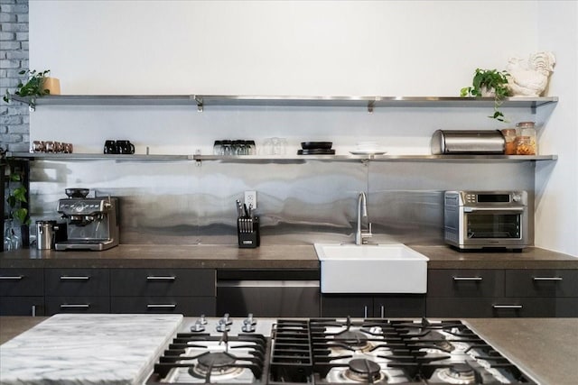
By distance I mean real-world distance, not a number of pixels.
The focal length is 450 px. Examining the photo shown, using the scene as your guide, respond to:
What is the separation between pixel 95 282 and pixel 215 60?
6.01ft

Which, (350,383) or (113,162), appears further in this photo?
(113,162)

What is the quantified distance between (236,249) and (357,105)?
1.42 m

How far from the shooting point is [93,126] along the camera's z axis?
3.44 m

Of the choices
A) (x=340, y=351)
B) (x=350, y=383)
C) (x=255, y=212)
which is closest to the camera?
(x=350, y=383)

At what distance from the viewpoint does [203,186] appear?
3.43 metres

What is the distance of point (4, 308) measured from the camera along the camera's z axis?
273 centimetres

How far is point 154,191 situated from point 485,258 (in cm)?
239

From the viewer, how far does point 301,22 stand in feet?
11.3

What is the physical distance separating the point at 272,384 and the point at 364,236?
2468mm

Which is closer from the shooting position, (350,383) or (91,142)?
(350,383)

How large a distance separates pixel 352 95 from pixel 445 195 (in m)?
1.04

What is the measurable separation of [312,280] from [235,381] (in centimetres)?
172

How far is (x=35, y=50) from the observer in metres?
3.41

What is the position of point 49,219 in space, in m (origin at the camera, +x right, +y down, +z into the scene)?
(-1.83, 0.21, 3.40)

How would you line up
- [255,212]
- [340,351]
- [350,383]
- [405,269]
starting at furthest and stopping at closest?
[255,212]
[405,269]
[340,351]
[350,383]

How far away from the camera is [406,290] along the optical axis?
8.77 feet

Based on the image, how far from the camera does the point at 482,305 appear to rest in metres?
2.74

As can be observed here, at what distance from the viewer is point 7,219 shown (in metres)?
3.39

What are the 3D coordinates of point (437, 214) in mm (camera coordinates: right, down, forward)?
(1140, 166, 3426)

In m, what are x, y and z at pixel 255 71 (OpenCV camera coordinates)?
(-0.26, -0.93, 3.45)

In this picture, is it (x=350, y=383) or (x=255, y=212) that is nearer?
(x=350, y=383)

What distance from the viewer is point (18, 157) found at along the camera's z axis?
3.28m
